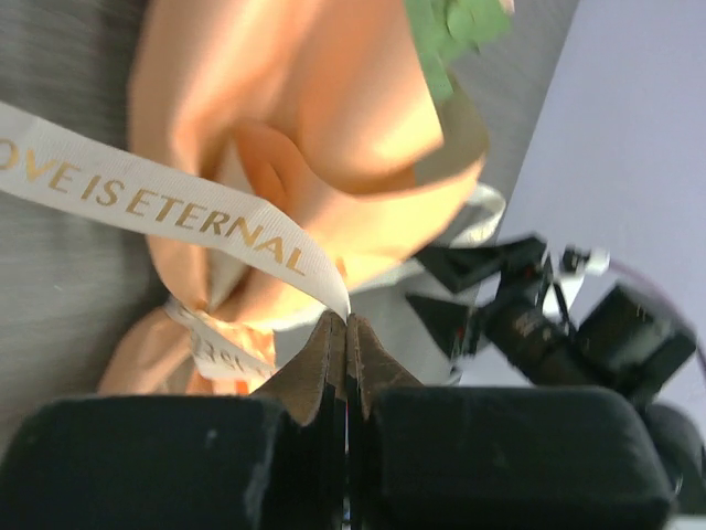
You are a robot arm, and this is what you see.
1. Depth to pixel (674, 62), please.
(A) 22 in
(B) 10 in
(A) 22 in
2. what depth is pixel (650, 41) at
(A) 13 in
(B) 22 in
(B) 22 in
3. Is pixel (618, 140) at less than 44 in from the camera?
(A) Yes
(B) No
(A) Yes
